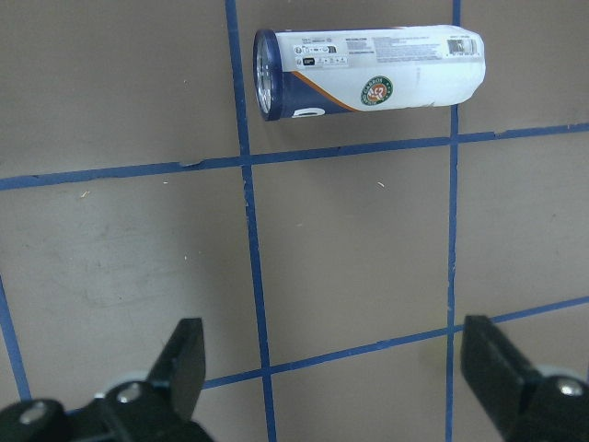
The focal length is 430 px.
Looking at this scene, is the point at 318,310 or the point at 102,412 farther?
the point at 318,310

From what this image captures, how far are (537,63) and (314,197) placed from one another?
0.307m

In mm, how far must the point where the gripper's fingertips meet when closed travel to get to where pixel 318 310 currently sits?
338

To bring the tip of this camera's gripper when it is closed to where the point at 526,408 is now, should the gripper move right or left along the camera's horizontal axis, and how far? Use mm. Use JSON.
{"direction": "right", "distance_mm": 41}

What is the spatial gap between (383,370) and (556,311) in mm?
264

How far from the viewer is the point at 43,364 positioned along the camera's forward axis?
16.56 inches

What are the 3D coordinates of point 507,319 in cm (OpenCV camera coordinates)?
(27.3, 13.3, 57.0)

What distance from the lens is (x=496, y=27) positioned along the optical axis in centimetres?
47.4

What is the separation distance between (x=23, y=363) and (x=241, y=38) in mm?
377

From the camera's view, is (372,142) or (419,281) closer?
(372,142)

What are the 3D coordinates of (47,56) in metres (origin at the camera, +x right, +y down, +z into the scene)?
(-0.217, -0.139, 0.366)

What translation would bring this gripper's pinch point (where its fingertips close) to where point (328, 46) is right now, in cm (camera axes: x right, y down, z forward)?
(1.0, -18.3, 19.9)

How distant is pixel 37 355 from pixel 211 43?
344mm

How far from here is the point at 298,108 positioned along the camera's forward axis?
370 mm

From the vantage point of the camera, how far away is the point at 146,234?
0.420 m

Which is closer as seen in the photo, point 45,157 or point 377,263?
point 45,157

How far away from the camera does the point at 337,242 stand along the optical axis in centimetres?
47.8

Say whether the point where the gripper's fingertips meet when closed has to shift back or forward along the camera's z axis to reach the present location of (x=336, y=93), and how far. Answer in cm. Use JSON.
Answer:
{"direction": "forward", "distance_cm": 20.9}

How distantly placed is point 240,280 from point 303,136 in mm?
164

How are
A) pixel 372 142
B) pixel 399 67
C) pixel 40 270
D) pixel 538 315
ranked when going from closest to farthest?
pixel 399 67 < pixel 40 270 < pixel 372 142 < pixel 538 315

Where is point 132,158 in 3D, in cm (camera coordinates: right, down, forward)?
(-15.8, -5.7, 40.2)

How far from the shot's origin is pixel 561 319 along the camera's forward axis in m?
0.598

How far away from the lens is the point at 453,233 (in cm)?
51.7

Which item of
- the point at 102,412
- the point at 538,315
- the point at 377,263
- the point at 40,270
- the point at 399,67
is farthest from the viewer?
the point at 538,315

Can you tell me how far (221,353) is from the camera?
46.9 cm

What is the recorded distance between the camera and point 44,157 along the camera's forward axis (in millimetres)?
382

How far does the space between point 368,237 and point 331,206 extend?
58 mm
